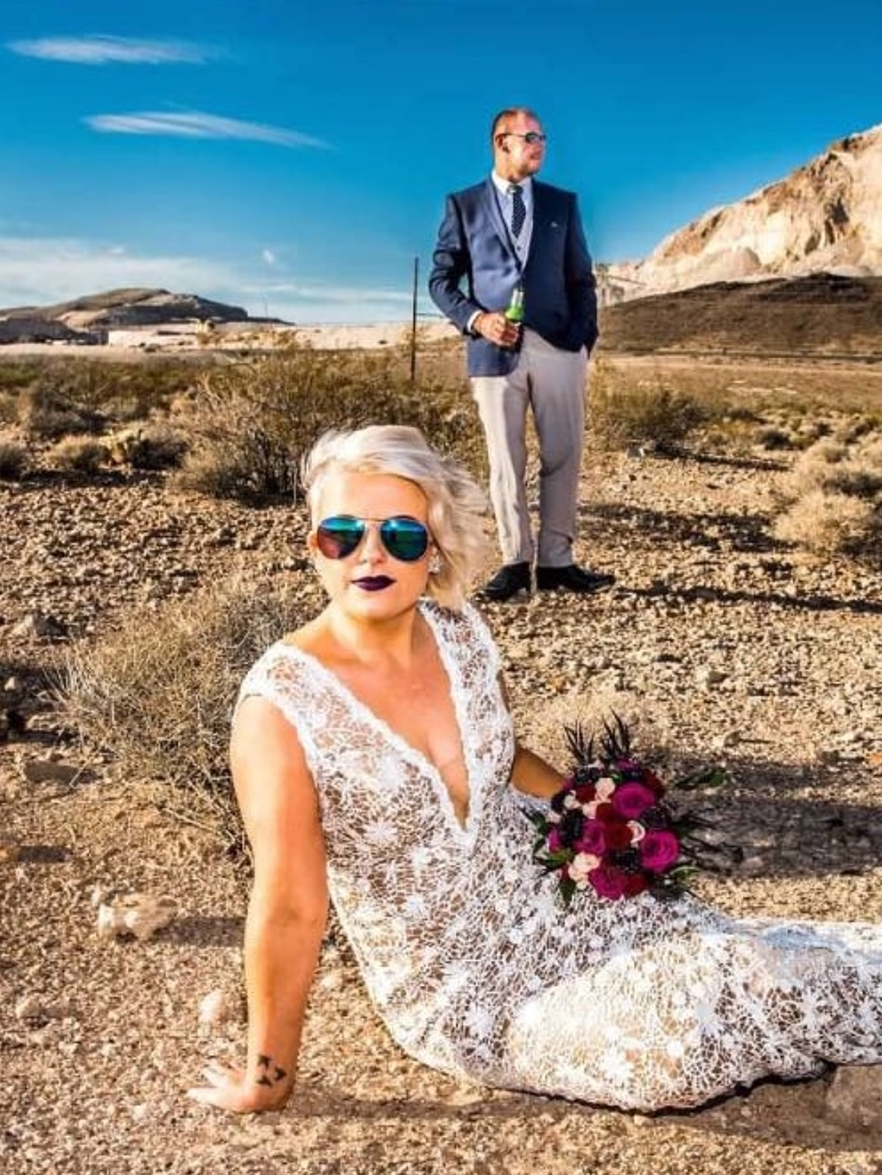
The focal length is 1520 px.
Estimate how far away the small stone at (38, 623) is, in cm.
711.7
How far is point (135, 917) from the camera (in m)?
3.967
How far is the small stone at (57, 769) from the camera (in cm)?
518.8
